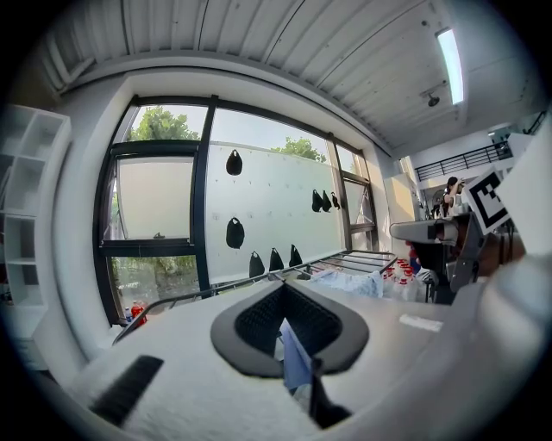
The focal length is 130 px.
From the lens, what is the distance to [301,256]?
1342 millimetres

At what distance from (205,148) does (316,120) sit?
58.37 inches

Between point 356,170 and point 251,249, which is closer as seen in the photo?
point 251,249

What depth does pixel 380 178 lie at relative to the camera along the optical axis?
1.937m

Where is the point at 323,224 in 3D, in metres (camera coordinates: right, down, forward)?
(0.536, 0.089, 1.544)

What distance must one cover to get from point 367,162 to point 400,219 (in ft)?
3.988

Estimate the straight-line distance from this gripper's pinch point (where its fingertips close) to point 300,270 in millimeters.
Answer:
772

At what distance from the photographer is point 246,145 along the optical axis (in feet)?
3.965

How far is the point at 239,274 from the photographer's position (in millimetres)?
1036

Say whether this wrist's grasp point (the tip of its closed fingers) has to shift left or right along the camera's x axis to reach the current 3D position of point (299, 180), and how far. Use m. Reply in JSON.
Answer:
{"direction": "right", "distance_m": 0.219}

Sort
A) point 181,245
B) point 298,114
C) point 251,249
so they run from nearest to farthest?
1. point 181,245
2. point 251,249
3. point 298,114

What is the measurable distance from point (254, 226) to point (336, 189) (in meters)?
1.269

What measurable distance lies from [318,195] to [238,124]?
1.236 m

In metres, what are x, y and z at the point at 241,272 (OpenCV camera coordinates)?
(-0.327, 0.479, 1.047)

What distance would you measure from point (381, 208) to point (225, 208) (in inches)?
95.40

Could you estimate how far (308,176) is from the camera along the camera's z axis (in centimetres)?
152.6

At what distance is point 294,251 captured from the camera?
1288 millimetres

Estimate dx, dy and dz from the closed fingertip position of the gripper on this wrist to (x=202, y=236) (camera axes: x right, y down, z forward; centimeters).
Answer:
(-57.3, 8.8, 75.1)

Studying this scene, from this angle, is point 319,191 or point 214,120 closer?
point 214,120

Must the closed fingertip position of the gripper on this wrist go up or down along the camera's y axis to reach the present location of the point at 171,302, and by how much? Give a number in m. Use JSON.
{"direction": "down", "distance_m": 0.390}

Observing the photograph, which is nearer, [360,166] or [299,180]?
[299,180]

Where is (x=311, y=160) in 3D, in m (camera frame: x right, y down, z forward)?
(0.415, -0.739, 1.596)

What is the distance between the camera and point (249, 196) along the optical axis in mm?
1167

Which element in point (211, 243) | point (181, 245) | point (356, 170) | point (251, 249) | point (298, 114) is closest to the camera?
point (181, 245)

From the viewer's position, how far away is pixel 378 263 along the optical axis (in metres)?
0.608

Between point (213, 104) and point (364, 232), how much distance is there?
115.19 inches

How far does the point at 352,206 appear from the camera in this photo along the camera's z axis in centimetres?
191.9
